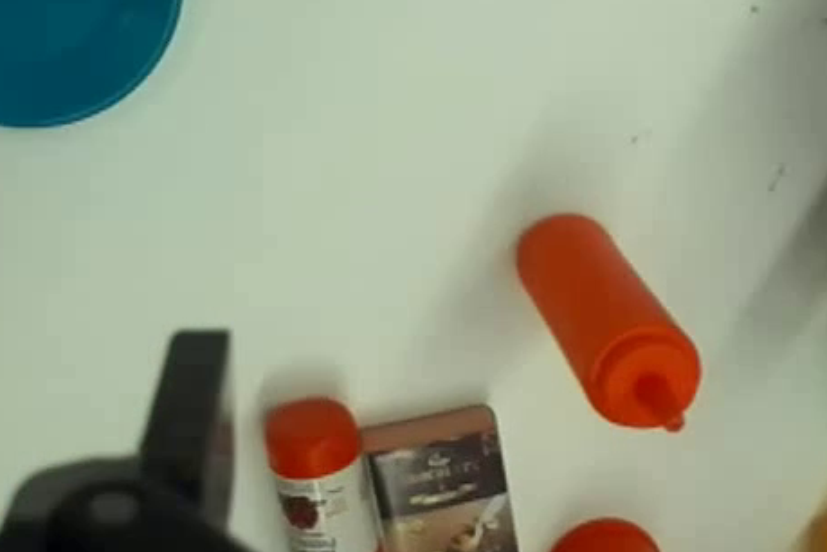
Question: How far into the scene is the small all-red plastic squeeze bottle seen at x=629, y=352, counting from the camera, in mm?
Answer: Depth: 380 millimetres.

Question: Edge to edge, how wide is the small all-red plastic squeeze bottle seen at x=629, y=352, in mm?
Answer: Best guess: 32 millimetres.

